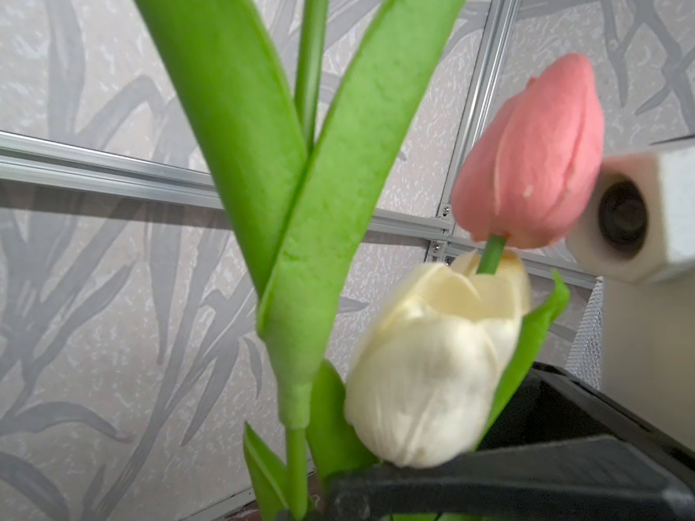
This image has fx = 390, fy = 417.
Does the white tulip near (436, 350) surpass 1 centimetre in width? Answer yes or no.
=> yes
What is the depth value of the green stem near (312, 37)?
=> 6.6 centimetres
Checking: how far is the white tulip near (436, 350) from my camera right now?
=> 7.6 centimetres
